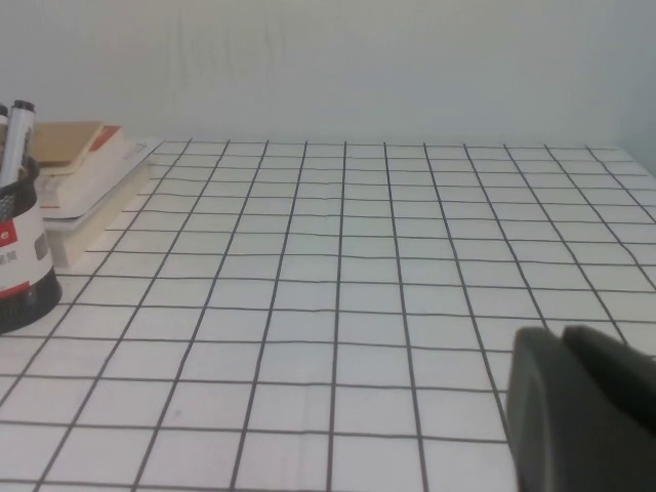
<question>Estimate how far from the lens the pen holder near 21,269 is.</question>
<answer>41.9 cm</answer>
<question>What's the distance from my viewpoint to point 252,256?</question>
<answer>51.5 cm</answer>
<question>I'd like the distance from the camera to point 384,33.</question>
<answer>70.9 cm</answer>
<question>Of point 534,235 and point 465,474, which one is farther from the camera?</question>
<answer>Point 534,235</answer>
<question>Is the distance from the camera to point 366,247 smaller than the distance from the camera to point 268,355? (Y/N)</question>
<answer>N</answer>
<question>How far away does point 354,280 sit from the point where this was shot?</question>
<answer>48.0 cm</answer>
